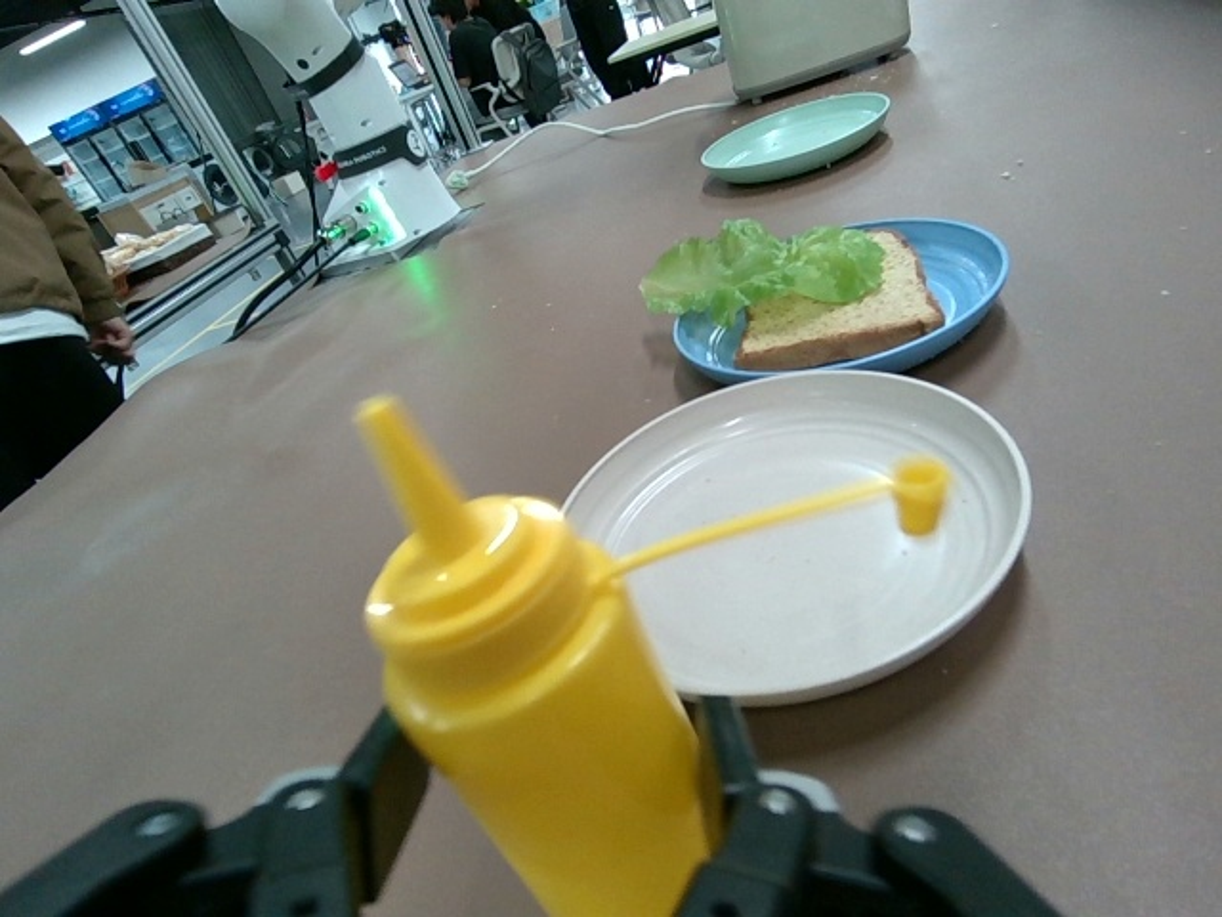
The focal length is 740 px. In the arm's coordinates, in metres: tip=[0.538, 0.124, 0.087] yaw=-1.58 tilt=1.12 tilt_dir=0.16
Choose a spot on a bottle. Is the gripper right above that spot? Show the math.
Bottle: at (527, 686)
Spot straight below the gripper: (567, 730)
Offset right in the picture ~ 0.014 m (measured in the arm's xy plane; from this camera angle, the point appears left of the landing spot)
Offset up in the picture ~ -0.029 m (measured in the arm's xy plane; from this camera angle, the point appears above the landing spot)
Picture right, in the arm's axes = (cos(yaw), sin(yaw)) = (cos(-1.58), sin(-1.58)) = (-0.009, -1.000)
Picture up, in the arm's axes = (-sin(yaw), cos(yaw)) = (1.000, -0.009)
Move = offset right * picture right + offset up * picture up = 0.014 * (-0.009, -1.000) + (-0.029) * (1.000, -0.009) = (-0.029, -0.014) m
Target = tip + move = (0.538, 0.124) + (-0.029, -0.014) = (0.509, 0.110) m
Distance to move = sqrt((-0.029)**2 + (-0.014)**2) = 0.032 m
Lined up (within 0.02 m)? 0.032 >= 0.02, so no
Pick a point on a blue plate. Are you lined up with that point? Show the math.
Blue plate: at (965, 258)
Spot straight below the gripper: (567, 730)
Offset right in the picture ~ 0.216 m
Offset up in the picture ~ 0.339 m
Picture right, in the arm's axes = (cos(yaw), sin(yaw)) = (cos(-1.58), sin(-1.58)) = (-0.009, -1.000)
Picture up, in the arm's axes = (-sin(yaw), cos(yaw)) = (1.000, -0.009)
Move = offset right * picture right + offset up * picture up = 0.216 * (-0.009, -1.000) + 0.339 * (1.000, -0.009) = (0.337, -0.219) m
Target = tip + move = (0.538, 0.124) + (0.337, -0.219) = (0.875, -0.095) m
Distance to move = sqrt(0.337**2 + (-0.219)**2) = 0.402 m
Lined up (within 0.02 m)? 0.402 >= 0.02, so no
